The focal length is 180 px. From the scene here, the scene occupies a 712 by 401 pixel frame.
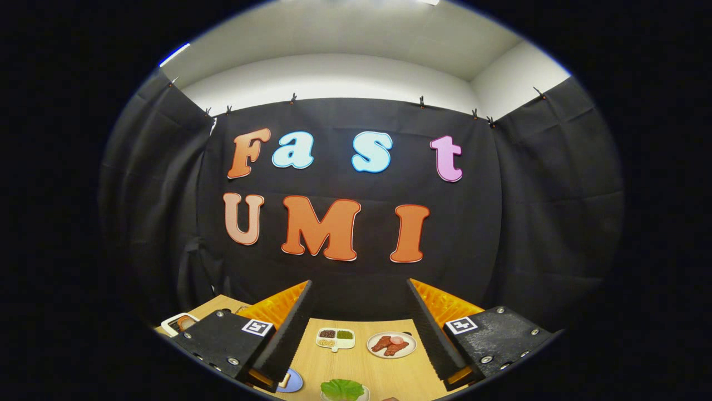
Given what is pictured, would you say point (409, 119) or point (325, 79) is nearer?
point (409, 119)

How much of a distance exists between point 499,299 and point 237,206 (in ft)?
4.906

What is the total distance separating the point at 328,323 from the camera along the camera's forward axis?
0.699 meters

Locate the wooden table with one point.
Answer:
[361, 365]

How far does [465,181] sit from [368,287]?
2.399 ft

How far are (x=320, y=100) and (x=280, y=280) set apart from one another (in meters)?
1.110

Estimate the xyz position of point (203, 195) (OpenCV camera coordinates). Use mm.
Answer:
(-989, -91, 831)

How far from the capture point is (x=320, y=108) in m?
0.786

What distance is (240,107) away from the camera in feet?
3.136

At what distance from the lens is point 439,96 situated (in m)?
1.069

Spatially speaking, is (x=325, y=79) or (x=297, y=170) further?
(x=325, y=79)

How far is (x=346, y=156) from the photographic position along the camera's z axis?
76.2 centimetres

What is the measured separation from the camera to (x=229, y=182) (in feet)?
2.713

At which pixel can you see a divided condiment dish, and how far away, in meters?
(336, 338), 0.569 meters

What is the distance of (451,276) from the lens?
0.754 m

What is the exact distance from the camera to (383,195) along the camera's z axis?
0.760m

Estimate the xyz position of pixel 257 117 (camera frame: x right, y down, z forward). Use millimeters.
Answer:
(-602, -599, 812)

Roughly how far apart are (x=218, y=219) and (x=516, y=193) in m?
1.637

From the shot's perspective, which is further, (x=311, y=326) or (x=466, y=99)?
(x=466, y=99)
